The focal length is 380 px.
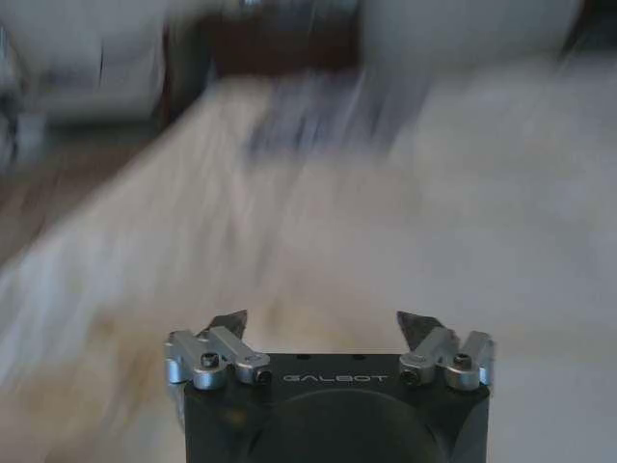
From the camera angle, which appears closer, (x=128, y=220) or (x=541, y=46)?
(x=128, y=220)

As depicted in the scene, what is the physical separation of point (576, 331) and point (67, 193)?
284.4cm

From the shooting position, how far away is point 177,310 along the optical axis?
1.894ft

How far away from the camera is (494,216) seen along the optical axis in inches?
26.61

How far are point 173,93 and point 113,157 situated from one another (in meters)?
0.702

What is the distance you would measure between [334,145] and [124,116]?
2537mm

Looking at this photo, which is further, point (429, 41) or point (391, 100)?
point (429, 41)

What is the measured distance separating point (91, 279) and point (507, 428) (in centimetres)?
65.5

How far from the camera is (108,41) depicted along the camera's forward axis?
3023mm

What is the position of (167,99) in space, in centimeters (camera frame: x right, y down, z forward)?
(-103.5, -101.6, 285.1)

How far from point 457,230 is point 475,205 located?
89 mm

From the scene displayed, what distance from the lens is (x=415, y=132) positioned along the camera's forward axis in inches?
43.01

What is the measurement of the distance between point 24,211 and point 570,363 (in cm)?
283.7

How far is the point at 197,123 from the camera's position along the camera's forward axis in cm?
131.4

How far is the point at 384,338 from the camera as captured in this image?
1.636 feet

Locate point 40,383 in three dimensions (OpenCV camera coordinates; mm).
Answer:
(-347, 197, 492)

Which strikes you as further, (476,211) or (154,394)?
(476,211)

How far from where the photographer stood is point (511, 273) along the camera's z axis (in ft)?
1.839

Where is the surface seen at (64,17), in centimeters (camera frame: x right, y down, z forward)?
(-194.9, -175.7, 304.8)

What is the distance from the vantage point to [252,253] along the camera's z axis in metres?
0.674

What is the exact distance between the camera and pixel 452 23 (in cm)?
294.3

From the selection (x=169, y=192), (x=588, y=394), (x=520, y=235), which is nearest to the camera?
(x=588, y=394)

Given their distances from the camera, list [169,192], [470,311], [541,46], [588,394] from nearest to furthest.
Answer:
[588,394] → [470,311] → [169,192] → [541,46]
